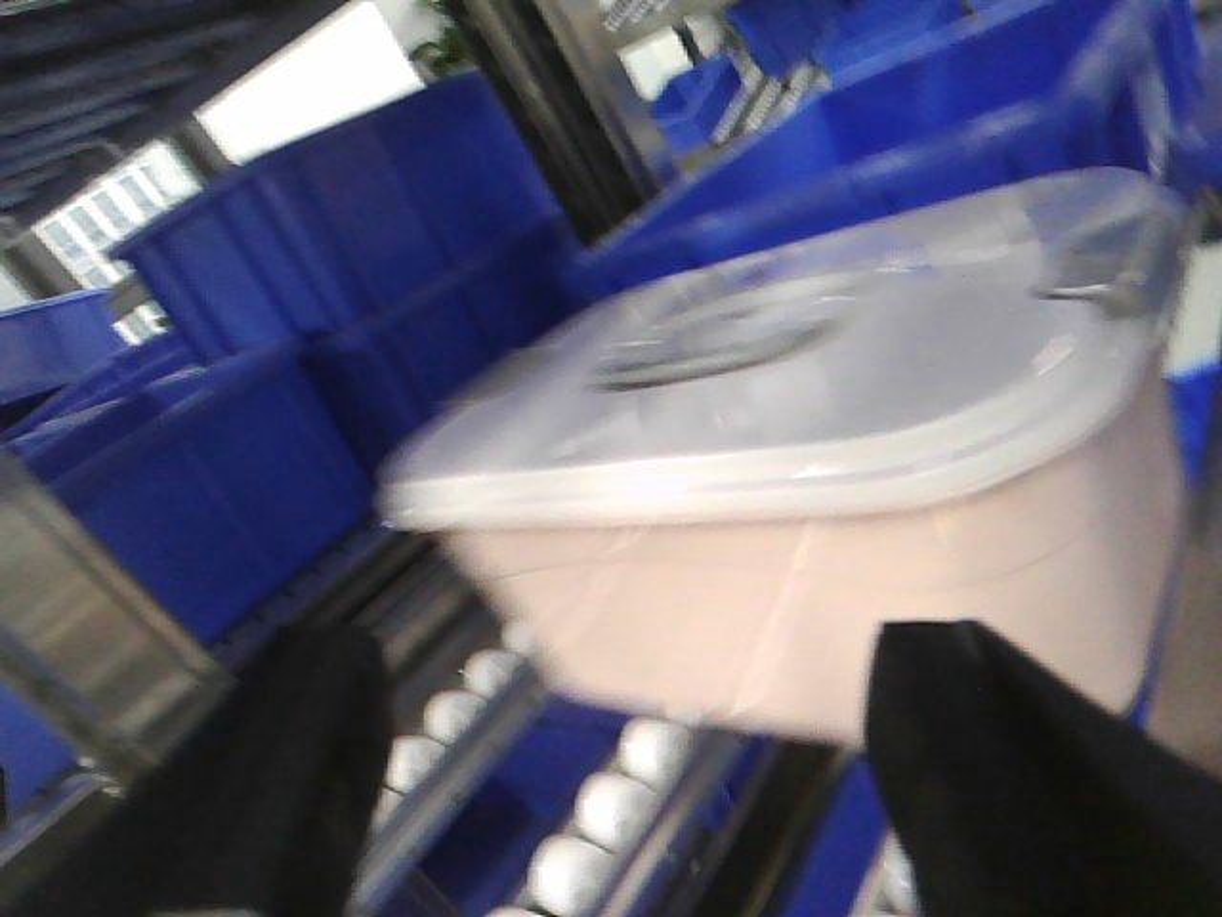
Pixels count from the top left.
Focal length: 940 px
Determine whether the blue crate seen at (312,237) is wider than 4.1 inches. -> yes
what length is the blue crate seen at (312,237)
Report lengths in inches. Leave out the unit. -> 14.2
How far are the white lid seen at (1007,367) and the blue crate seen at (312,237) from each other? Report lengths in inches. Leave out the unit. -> 24.1
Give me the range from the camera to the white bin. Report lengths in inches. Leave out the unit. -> 11.2
